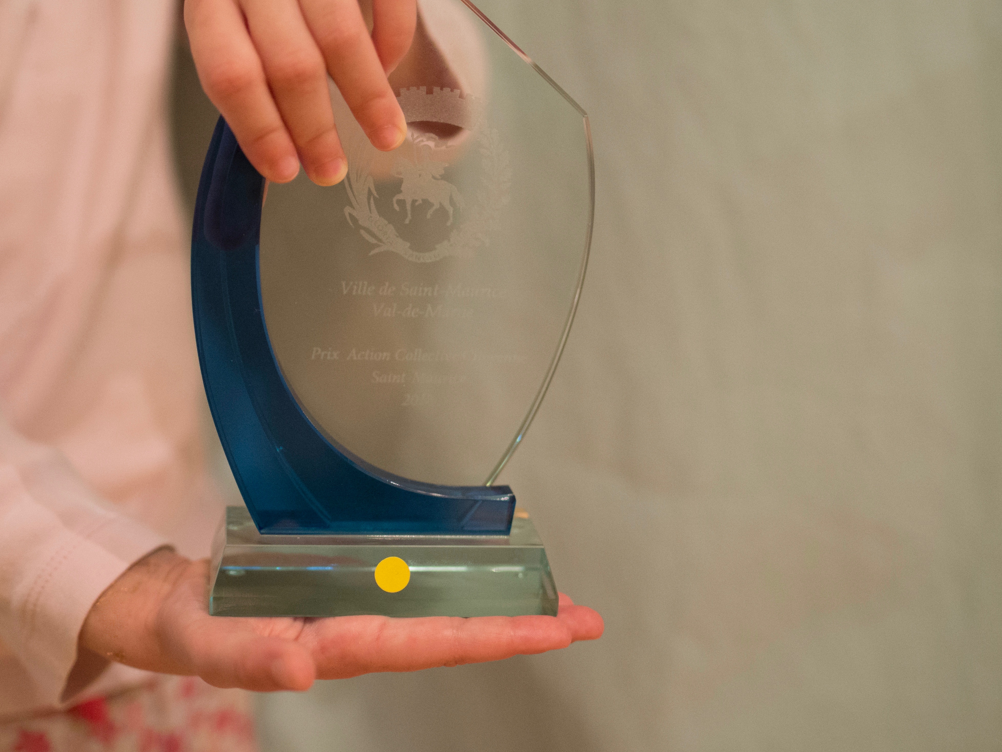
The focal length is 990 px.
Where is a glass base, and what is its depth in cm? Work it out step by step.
Location: (361, 577)
Endpoints: (215, 571), (552, 577)
Span in the image = √((552 − 215)² + (577 − 571)²) = 337 px
Real span ≈ 8.9 cm
Depth = focal length × real span / span in the image = 990 × 8.9 / 337 = 26.1 cm
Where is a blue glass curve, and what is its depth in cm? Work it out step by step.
Location: (269, 407)
Endpoints: (204, 162), (378, 533)
Span in the image = √((378 − 204)² + (533 − 162)²) = 410 px
Real span ≈ 11.4 cm
Depth = focal length × real span / span in the image = 990 × 11.4 / 410 = 27.5 cm
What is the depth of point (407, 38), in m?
0.252
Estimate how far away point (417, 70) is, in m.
0.260
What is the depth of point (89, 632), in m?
0.269
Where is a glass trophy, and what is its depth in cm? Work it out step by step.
Location: (392, 336)
Endpoints: (329, 616), (472, 4)
Span in the image = √((472 − 329)² + (616 − 4)²) = 628 px
Real span ≈ 17.2 cm
Depth = focal length × real span / span in the image = 990 × 17.2 / 628 = 27.1 cm
